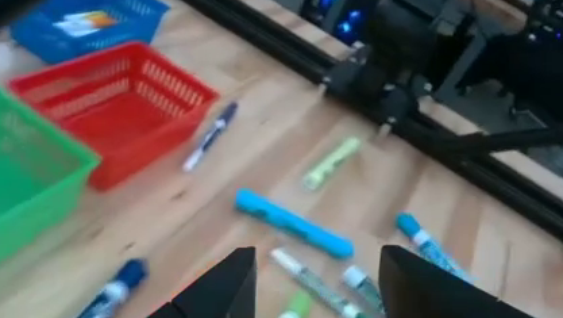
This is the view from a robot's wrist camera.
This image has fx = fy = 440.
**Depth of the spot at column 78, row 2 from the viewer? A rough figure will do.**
22 inches.

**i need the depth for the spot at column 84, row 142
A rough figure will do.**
16 inches.

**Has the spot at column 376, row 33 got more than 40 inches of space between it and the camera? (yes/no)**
No.

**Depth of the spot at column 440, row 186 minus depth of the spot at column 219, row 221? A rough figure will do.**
7 inches.

